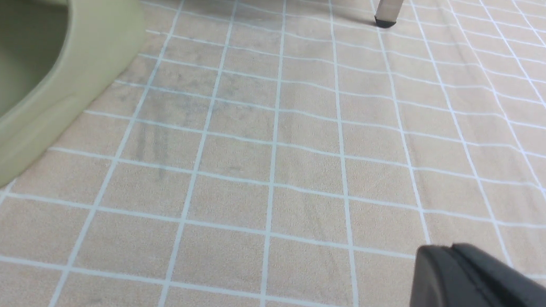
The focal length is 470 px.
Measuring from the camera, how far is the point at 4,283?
0.22 metres

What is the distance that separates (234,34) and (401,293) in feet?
0.90

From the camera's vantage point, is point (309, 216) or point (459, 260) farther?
point (309, 216)

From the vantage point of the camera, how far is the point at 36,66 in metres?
0.32

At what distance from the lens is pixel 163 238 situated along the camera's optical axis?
25.7cm

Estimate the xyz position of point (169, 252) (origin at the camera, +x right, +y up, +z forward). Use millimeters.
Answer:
(-55, -53, 251)

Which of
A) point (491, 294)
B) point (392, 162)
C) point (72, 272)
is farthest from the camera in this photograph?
point (392, 162)

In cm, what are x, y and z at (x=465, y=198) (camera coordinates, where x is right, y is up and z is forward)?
(13.0, -3.0, 32.6)

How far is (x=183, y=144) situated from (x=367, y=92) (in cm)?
16.9

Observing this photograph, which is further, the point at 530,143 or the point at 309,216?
the point at 530,143

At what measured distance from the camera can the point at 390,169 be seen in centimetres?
33.4

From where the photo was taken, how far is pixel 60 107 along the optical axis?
0.942 ft

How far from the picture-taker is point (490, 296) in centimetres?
8.1

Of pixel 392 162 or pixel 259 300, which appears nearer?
pixel 259 300

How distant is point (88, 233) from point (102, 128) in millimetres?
87

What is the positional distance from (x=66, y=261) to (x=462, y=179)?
261 mm

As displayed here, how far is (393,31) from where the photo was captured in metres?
0.50

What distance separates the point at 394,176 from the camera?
12.96 inches

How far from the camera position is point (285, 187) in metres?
0.30

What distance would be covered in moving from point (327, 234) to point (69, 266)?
0.466ft

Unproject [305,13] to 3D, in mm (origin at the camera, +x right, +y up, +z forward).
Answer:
(32, 141, 489)

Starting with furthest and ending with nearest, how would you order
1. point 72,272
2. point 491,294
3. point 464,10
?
point 464,10, point 72,272, point 491,294

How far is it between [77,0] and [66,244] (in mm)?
154
